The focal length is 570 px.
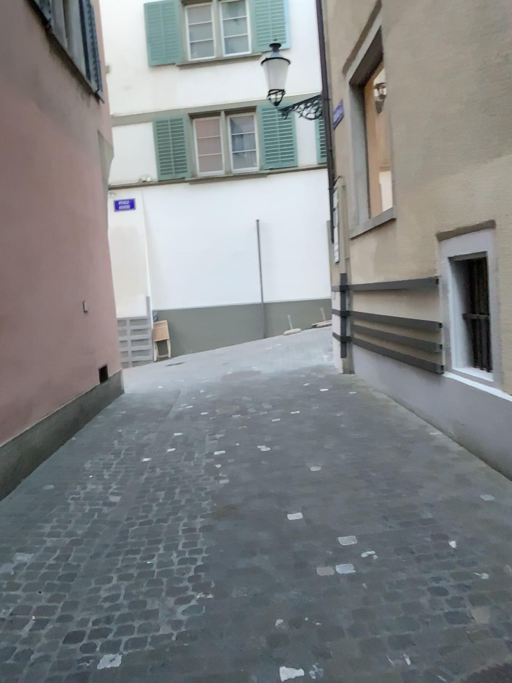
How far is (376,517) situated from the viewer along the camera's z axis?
10.9ft

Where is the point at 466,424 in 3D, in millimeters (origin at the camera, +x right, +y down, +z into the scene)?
(1595, 679, 4324)

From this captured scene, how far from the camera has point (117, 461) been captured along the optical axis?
4.89 meters

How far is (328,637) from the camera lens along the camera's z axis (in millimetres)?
2285

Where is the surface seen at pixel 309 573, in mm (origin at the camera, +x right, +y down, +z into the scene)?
(265, 1163, 2789)

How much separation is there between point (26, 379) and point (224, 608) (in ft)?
9.36

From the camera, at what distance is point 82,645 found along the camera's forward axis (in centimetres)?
240

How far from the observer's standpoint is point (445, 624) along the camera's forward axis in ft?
7.51

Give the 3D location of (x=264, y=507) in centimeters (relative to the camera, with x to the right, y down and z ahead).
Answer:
(6, 111, 369)

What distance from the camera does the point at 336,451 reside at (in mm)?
4676

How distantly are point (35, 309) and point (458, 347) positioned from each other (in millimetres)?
3584

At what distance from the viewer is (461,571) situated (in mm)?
2668

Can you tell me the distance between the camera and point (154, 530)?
3496 mm

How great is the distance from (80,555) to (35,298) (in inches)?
95.8

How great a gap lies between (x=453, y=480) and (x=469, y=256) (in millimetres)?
1746

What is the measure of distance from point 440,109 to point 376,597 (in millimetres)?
3579

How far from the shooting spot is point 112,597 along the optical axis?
275 cm

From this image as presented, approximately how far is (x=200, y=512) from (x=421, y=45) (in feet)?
13.2
